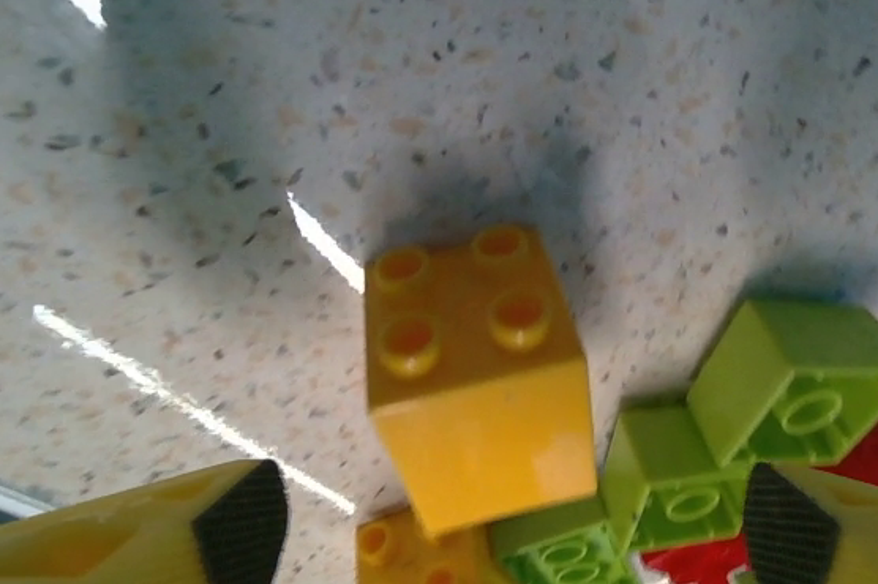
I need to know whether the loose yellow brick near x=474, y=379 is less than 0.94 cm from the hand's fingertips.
No

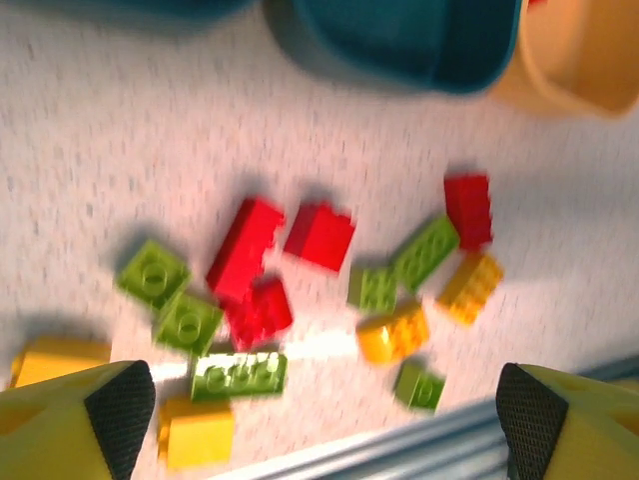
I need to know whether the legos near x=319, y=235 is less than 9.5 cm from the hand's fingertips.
No

